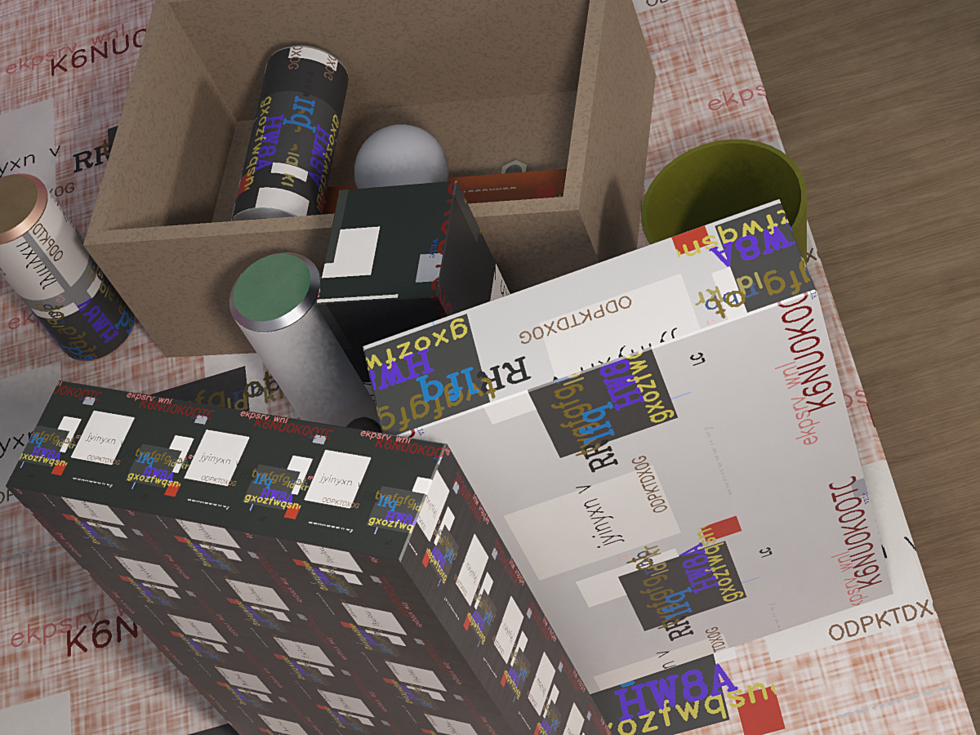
**What distance is the spot at pixel 389,70 from the camera at? (Unit: metres)**
1.290 m.

**Give me the depth of the box at 654,445. (Unit: metres)**
Around 0.877 m.

**Give me the range from the camera to the ball at 400,158. (Unit: metres)**
The depth is 1.167 m.

**Next, the distance between the spot at pixel 249,723 and the ball at 400,158. (Unit: metres)**
Looks like 0.341 m.

